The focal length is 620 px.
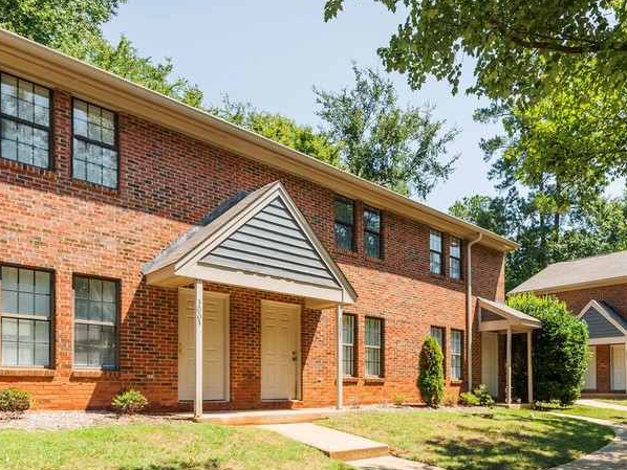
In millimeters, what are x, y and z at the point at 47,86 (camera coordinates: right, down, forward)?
(-4448, -2492, 10379)

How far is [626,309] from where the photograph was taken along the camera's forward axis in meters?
30.4

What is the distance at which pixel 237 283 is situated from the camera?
11.4 meters

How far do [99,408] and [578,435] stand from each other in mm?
10198

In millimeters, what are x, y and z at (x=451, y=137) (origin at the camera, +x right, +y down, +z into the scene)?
(9077, -6420, 40683)

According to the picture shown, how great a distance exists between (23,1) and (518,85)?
2183cm

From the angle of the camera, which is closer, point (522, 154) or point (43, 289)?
point (43, 289)

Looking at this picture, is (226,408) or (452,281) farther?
(452,281)

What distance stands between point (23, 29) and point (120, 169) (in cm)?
1672

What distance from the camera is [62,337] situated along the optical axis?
10.1 meters

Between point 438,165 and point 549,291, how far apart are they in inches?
432

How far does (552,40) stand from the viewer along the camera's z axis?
7.60 metres

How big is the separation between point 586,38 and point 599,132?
18.9ft

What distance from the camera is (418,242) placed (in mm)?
19201

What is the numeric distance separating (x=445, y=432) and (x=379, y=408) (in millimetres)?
2819

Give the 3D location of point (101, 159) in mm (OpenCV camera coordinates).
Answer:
(-3807, -1354, 11129)

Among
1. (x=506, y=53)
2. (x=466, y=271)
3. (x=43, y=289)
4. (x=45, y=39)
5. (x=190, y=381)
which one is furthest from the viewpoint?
(x=45, y=39)

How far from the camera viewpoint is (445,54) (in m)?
8.00

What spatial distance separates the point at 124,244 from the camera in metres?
11.2

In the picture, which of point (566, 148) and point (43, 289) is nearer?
point (43, 289)

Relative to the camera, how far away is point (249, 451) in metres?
8.82

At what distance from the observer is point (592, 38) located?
24.7ft

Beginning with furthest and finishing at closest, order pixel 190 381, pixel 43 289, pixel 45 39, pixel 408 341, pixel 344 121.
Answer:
pixel 344 121 > pixel 45 39 > pixel 408 341 > pixel 190 381 > pixel 43 289
